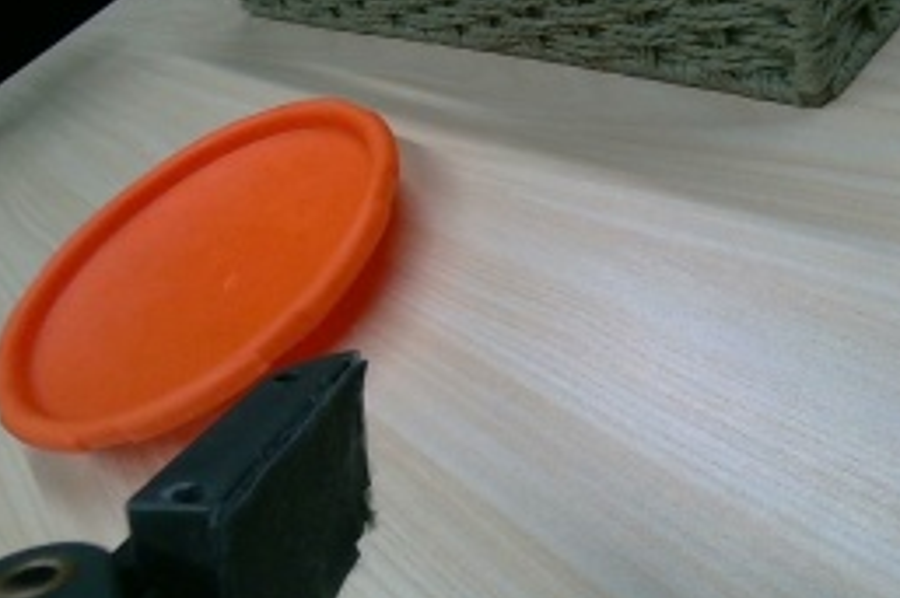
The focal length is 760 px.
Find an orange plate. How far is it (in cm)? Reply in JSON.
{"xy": [215, 260], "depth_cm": 26.5}
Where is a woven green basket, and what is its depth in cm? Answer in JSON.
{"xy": [751, 8], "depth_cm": 20.1}
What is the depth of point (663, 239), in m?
0.202
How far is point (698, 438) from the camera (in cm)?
16.1
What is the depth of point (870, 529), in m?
0.137
